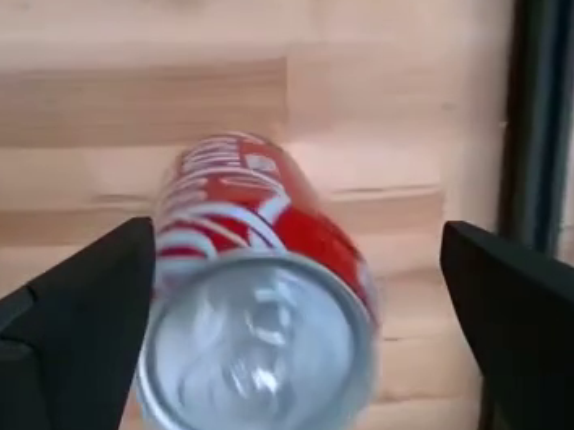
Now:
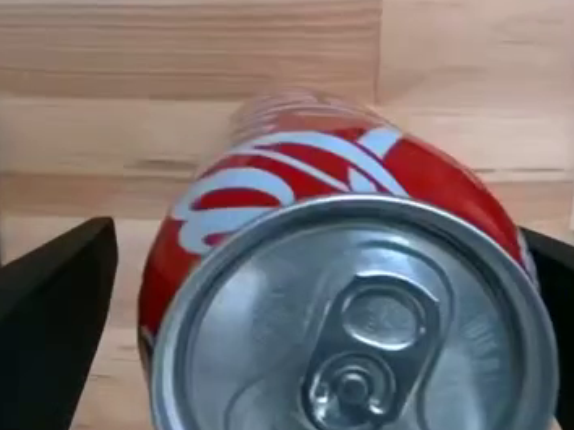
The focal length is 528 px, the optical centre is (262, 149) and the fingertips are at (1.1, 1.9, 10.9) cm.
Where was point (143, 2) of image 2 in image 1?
[94, 68]
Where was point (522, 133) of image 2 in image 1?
[402, 159]
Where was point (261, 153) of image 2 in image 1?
[195, 219]
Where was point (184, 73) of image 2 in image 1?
[131, 124]
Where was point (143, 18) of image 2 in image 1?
[94, 81]
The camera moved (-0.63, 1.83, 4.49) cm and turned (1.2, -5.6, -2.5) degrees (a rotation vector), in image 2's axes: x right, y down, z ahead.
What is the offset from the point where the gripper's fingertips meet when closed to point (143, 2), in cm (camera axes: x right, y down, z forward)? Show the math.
In image 1: (94, 68)
Lens distortion: small
With the camera's turn undone = (94, 68) rotated by (-1.2, 5.6, 2.5) degrees = (153, 75)
Parallax in y = 75 - 2 = 73 px
Pixels from centre = 75 - 149 = -74 px
Depth = (focal length · move down - pixels from centre · move ahead) / parallax = (528 · 1.83 - (-74) · 4.49) / 73 = (966.24 - (-332.26)) / 73 = 1298.5 / 73 = 17.8 cm
Right of the camera = (x - centre x) · depth / focal length = (143 - 262) · 17.8 / 528 = -4.0 cm
Down from the camera = (y - centre y) · depth / focal length = (2 - 149) · 17.8 / 528 = -5.0 cm
Offset = (right, down, depth) - fingertips = (-4.0, -5.0, 17.8) - (1.1, 1.9, 10.9) = (-5.1, -6.9, 6.9) cm
If I closed now, would that point be between the fingertips? no
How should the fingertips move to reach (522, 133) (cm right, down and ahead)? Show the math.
In image 1: (402, 159)
Lens distortion: small
With the camera's turn undone = (402, 159) rotated by (-1.2, 5.6, 2.5) degrees = (458, 178)
Parallax in x = 458 - 522 = -64 px
Pixels from centre = 458 - 262 = 196 px
Depth = (focal length · move right - pixels from centre · move ahead) / parallax = (528 · (-0.63) - 196 · 4.49) / (-64) = (-332.64 - 880.04) / (-64) = -1212.68 / (-64) = 18.9 cm
Right of the camera = (x - centre x) · depth / focal length = (522 - 262) · 18.9 / 528 = 9.3 cm
Down from the camera = (y - centre y) · depth / focal length = (133 - 149) · 18.9 / 528 = -0.6 cm
Offset = (right, down, depth) - fingertips = (9.3, -0.6, 18.9) - (1.1, 1.9, 10.9) = (8.2, -2.5, 8.0) cm
If I closed now, would that point be between the fingertips? no
